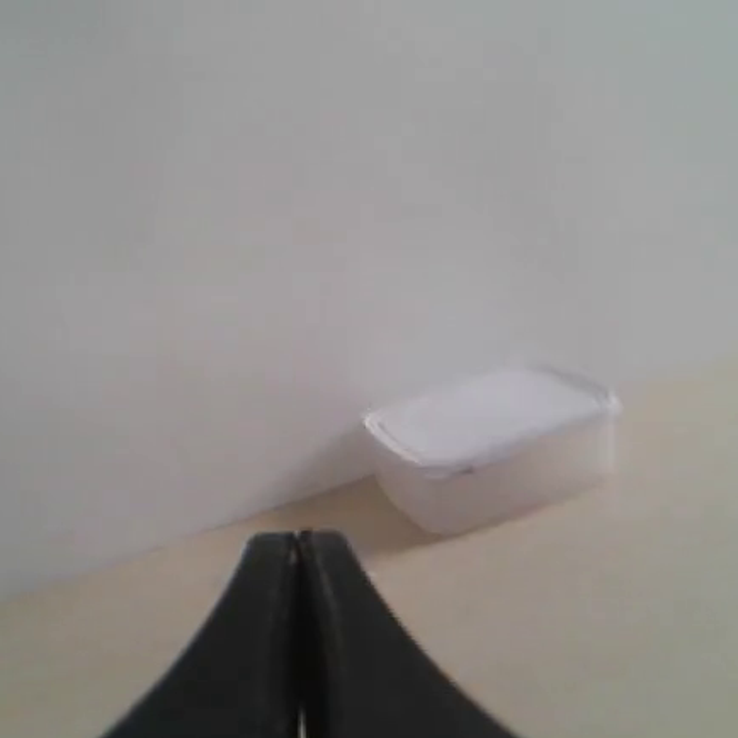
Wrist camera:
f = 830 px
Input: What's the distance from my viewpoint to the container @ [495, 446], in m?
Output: about 0.627 m
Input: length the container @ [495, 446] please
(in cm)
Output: about 20.2 cm
